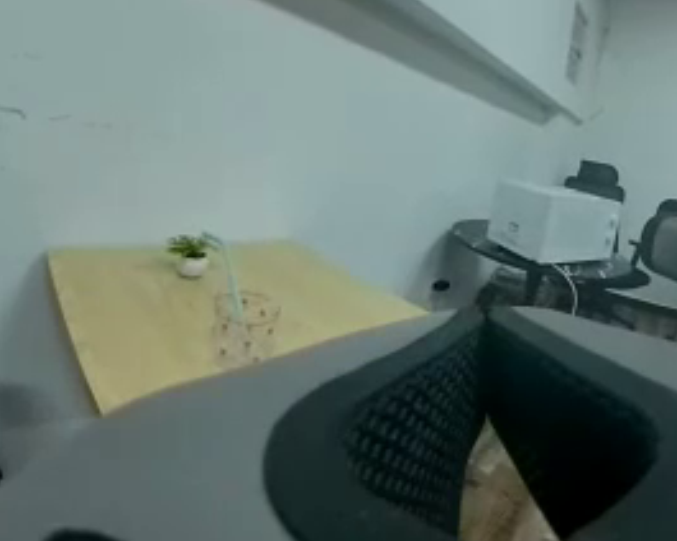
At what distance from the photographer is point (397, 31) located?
1070mm

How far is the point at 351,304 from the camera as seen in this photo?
84.1 centimetres

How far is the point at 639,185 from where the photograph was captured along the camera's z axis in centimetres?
232.1

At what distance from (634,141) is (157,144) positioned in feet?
10.048

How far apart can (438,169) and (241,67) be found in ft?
3.084

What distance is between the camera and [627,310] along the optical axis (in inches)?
97.30

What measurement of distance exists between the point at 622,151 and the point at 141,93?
307.3 centimetres

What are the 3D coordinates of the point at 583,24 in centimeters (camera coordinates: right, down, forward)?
(156.5, -156.8, 181.0)

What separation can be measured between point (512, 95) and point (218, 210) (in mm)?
1603

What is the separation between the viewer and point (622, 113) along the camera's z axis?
7.399 ft

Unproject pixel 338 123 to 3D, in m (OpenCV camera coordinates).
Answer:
(-0.015, -0.416, 1.086)

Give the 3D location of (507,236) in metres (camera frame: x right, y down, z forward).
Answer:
(0.591, -0.100, 1.306)

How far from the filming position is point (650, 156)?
2202 mm

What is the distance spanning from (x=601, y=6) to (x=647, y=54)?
1.837 ft

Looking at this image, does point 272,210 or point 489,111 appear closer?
point 272,210

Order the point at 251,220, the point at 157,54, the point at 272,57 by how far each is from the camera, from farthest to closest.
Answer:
the point at 251,220 → the point at 272,57 → the point at 157,54

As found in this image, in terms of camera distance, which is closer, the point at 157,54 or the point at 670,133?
the point at 157,54

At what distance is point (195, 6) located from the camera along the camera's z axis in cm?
70.0

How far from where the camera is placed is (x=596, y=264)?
1274 mm

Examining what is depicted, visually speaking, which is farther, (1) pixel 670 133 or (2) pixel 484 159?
(1) pixel 670 133

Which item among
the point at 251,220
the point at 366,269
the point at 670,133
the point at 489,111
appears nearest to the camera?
the point at 251,220

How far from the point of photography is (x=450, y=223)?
1728 millimetres

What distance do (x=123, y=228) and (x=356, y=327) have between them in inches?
20.31
